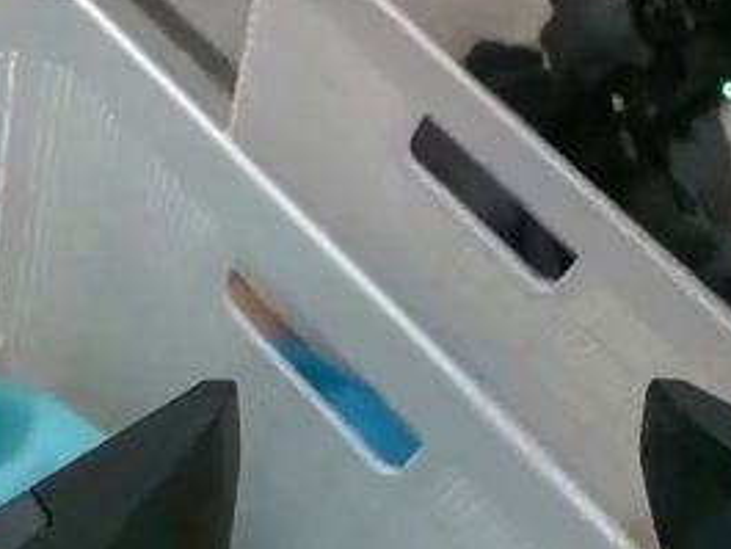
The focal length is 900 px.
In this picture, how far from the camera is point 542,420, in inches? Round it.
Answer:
about 15in
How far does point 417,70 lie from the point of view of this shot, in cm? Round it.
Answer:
about 33cm
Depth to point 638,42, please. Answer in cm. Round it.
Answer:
about 43cm
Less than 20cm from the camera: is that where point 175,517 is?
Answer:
yes
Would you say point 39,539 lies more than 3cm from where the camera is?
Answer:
yes
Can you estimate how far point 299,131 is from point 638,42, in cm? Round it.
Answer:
about 17cm
